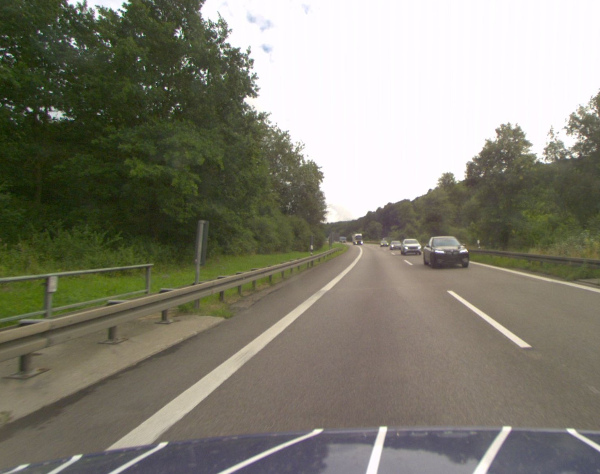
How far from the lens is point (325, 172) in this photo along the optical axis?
260 ft

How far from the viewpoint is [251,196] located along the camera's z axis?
2583cm

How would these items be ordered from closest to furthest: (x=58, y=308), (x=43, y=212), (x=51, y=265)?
(x=58, y=308), (x=51, y=265), (x=43, y=212)

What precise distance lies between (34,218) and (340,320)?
17.5 m

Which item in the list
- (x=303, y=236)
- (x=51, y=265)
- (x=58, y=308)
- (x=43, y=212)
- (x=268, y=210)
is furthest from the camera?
(x=303, y=236)

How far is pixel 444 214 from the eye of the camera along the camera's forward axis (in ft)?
180

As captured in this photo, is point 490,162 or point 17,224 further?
point 490,162

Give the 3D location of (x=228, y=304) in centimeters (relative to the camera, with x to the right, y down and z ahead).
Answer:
(-179, 184, 1064)

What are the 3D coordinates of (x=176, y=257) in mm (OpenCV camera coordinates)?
(-6216, 1115, 21666)

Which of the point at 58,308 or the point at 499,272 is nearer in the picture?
the point at 58,308

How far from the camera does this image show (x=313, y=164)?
80130 mm

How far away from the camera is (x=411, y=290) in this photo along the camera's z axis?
12055 mm

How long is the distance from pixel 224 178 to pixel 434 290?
54.0 ft

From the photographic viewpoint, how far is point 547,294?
9.19m

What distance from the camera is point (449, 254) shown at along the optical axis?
2007 centimetres

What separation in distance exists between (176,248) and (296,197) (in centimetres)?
4334

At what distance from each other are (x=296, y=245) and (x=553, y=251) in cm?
3192

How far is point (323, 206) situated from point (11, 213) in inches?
2101

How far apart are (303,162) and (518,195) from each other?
1666 inches

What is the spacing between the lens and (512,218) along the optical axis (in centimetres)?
2910

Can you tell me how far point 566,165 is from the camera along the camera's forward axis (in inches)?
1192

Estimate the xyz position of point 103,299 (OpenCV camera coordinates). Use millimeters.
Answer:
(-4752, 1599, 10678)
